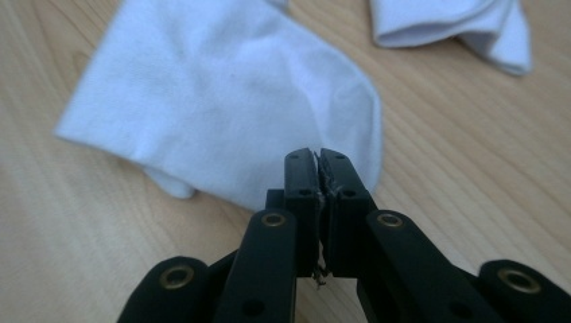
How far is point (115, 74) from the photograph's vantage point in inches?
4.79

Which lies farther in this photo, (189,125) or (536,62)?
(536,62)

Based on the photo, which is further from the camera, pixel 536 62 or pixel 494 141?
pixel 536 62

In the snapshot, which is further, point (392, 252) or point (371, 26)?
point (371, 26)

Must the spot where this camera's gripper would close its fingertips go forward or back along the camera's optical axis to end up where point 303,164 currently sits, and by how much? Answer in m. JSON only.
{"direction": "back", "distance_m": 0.021}

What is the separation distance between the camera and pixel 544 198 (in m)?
0.131

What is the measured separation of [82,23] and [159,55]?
0.061m

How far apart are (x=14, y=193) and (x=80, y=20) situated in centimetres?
8.8

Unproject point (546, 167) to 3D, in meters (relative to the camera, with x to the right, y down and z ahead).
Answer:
(0.124, 0.003, 0.138)

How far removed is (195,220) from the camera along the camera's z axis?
0.113 meters

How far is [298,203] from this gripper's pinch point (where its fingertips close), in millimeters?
37

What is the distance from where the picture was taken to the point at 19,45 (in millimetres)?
134

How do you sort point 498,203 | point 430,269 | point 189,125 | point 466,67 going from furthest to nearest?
point 466,67, point 498,203, point 189,125, point 430,269

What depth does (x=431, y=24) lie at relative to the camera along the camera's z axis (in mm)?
143

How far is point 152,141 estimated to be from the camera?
106 mm

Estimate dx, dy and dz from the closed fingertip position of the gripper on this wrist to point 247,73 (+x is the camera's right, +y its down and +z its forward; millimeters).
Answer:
(-24, -43, 7)

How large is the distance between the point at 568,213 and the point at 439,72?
0.285ft

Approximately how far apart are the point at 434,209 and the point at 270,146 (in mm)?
76

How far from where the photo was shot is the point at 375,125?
12.7 centimetres

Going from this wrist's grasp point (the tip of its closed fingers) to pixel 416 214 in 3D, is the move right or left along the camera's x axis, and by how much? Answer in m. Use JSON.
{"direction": "right", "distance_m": 0.046}

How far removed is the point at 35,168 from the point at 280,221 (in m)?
0.106

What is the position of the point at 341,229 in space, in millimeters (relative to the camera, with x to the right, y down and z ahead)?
(15, 18, 76)

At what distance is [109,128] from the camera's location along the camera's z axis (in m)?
0.118

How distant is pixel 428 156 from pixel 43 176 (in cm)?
16.1

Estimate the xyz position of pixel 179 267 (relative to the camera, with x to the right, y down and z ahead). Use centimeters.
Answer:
(-2.2, 2.2, 6.1)

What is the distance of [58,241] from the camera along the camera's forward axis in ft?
0.344

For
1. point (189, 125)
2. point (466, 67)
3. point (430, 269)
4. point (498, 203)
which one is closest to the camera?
point (430, 269)
